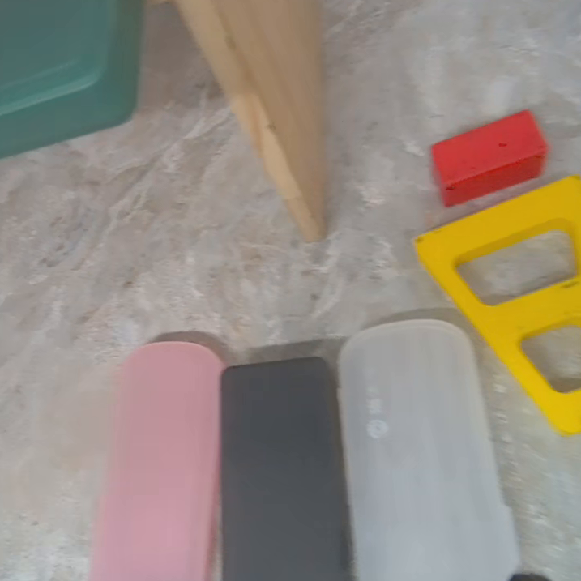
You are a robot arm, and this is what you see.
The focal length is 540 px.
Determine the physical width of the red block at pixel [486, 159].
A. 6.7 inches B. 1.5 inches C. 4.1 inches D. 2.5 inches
B
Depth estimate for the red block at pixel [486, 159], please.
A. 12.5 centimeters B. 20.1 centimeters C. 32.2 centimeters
C
